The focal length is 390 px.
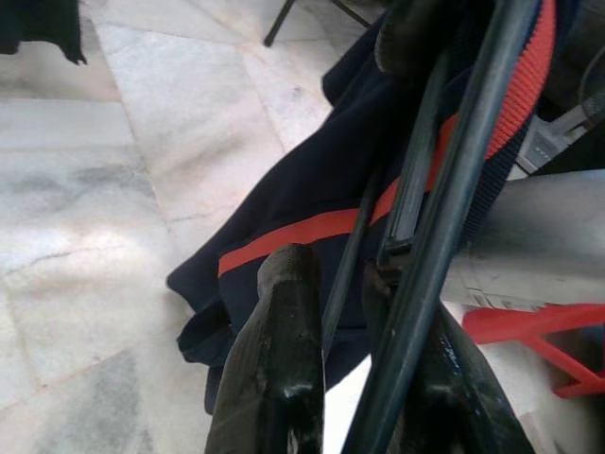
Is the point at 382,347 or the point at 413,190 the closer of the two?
the point at 382,347

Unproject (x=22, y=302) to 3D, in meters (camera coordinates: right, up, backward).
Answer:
(-0.474, -0.125, -0.640)

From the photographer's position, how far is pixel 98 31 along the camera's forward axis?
88.1 centimetres

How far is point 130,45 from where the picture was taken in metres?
0.893

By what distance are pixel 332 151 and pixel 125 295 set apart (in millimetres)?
670

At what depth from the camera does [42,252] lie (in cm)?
67.6

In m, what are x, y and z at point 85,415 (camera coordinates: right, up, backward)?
(-0.351, -0.300, -0.610)

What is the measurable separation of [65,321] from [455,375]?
29.29 inches

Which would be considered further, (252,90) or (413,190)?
(252,90)

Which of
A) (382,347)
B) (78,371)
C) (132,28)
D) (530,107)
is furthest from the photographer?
(132,28)

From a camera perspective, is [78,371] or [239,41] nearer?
[78,371]

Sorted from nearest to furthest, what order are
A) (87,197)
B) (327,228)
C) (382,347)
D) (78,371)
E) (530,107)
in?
1. (382,347)
2. (530,107)
3. (327,228)
4. (78,371)
5. (87,197)

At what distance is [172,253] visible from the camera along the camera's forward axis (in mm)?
747

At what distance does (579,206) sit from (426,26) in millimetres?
219

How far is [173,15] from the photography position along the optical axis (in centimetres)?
96.3

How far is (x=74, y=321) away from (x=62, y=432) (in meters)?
0.170

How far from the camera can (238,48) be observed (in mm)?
994

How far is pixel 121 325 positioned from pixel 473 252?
60.9 centimetres

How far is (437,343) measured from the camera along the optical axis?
6.1 cm

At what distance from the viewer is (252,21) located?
104.5 centimetres

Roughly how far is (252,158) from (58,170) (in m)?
0.390

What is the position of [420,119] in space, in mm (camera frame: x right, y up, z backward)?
(28, 27, -94)

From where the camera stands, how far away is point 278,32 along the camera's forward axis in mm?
1085
